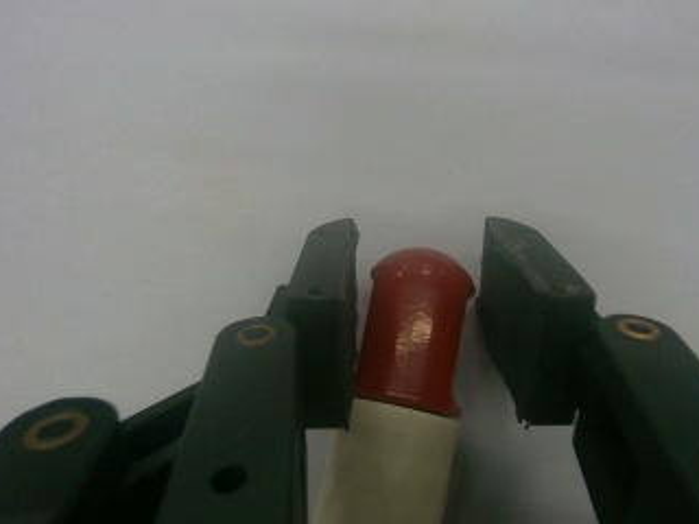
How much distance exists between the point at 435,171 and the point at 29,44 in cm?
12.5

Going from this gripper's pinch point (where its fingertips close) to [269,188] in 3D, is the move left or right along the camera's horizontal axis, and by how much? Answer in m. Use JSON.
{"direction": "left", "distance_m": 0.037}

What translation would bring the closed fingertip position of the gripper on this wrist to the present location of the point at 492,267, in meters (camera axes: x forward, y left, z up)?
(-0.023, -0.010, 0.008)

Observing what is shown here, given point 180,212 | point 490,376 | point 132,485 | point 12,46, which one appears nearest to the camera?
point 132,485

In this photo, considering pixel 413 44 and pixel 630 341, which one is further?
pixel 413 44

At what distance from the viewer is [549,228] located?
4.41 inches

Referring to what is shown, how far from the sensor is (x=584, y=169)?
0.384 ft

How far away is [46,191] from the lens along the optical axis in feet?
0.42

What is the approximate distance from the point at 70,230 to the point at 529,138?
0.12 metres

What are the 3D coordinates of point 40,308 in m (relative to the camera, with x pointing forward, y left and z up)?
(0.116, 0.072, -0.011)

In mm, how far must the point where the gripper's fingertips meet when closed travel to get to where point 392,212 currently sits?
23

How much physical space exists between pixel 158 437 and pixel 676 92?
147mm

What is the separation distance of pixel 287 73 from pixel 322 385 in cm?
9.4

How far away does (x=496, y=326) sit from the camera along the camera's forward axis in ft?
0.28

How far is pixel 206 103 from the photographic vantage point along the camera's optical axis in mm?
133

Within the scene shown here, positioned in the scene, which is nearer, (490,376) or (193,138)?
(490,376)

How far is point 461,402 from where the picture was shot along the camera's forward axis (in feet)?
0.33

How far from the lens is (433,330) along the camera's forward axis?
3.36 inches

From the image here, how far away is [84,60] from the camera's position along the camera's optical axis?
0.467 ft

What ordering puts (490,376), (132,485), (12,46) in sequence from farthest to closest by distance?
1. (12,46)
2. (490,376)
3. (132,485)

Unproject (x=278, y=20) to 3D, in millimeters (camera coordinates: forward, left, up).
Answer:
(142, 21, 72)

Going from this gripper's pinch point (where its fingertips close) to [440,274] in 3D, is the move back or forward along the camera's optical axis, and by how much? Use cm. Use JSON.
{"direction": "back", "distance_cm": 2.3}

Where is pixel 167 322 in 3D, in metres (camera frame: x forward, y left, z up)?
(0.112, 0.042, -0.014)

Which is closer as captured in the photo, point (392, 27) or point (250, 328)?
point (250, 328)

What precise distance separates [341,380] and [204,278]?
0.05 meters

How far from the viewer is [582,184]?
0.379ft

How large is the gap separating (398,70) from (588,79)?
5.3 centimetres
